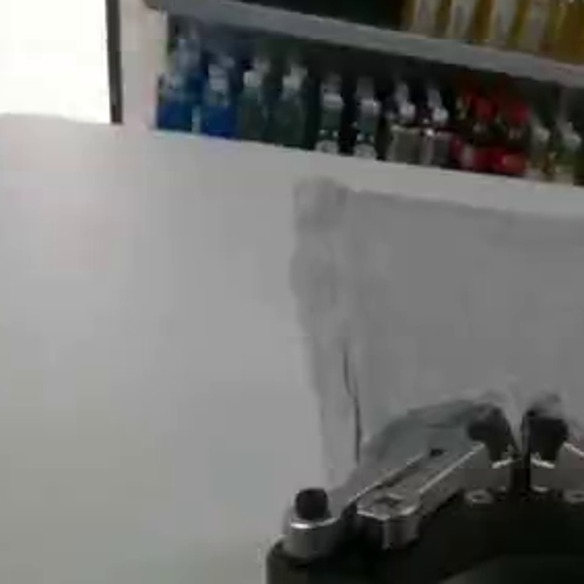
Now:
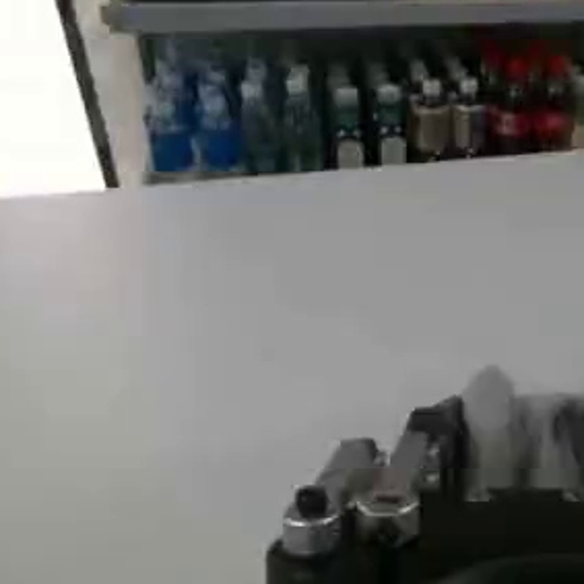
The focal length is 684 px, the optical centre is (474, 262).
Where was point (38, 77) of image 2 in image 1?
[74, 27]
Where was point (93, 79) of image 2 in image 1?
[121, 40]
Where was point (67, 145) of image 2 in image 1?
[85, 92]
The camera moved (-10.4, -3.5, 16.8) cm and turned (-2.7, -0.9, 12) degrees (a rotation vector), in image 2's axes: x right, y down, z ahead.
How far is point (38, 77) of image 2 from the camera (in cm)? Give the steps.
Same point in image 1: (74, 27)
Lens distortion: too large to triangulate
Estimated depth ≈ 156.6 cm
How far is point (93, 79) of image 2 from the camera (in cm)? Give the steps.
Same point in image 1: (121, 40)
Lens distortion: small
With the camera's turn undone = (121, 40) rotated by (2.7, 0.9, -12) degrees = (88, 84)
Disparity in x = 88 - 93 = -5 px, too small to triangulate
Estimated depth ≈ 95.6 cm
